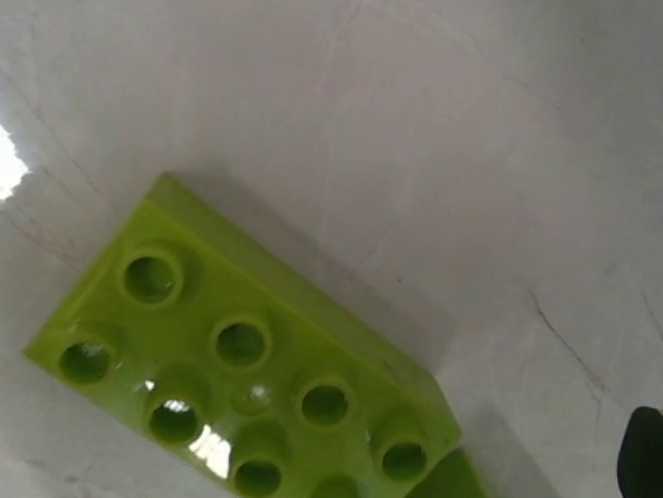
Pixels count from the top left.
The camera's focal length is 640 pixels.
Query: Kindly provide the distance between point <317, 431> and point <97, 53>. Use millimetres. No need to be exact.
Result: 70
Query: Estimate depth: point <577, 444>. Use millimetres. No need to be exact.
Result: 132
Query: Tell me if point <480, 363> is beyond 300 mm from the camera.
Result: No
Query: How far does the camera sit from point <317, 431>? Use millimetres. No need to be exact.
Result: 103
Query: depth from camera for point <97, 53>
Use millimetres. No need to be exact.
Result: 99
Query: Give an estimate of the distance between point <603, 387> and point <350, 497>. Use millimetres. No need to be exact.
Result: 56
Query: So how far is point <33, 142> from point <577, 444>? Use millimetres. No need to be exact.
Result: 117
